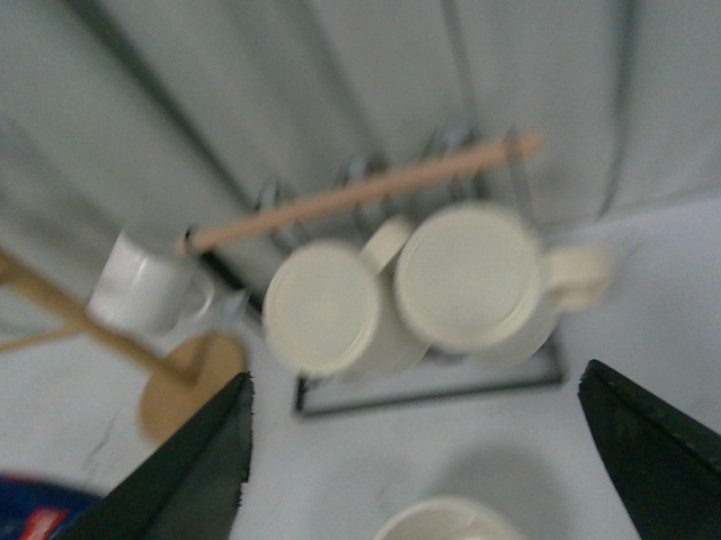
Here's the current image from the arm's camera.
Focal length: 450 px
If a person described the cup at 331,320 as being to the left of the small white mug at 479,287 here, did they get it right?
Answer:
yes
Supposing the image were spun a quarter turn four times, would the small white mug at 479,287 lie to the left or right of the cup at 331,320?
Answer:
right
